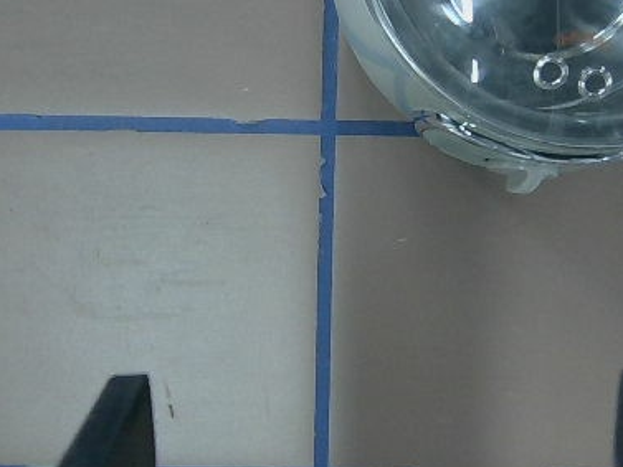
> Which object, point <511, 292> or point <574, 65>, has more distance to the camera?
point <511, 292>
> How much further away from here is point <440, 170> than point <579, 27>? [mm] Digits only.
119
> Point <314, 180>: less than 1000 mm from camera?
yes
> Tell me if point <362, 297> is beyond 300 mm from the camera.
yes
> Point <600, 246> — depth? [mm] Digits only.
510
